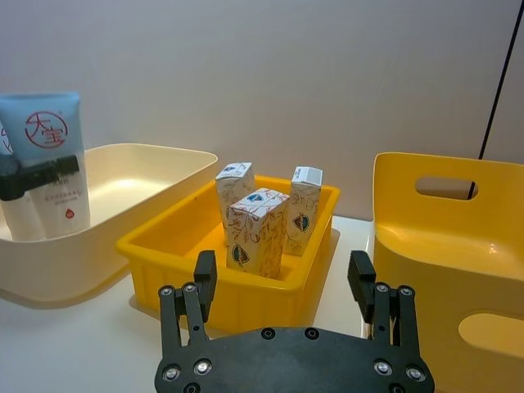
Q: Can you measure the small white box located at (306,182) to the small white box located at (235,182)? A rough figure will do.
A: About 83 mm.
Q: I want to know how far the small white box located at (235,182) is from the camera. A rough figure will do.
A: 378 mm or so.
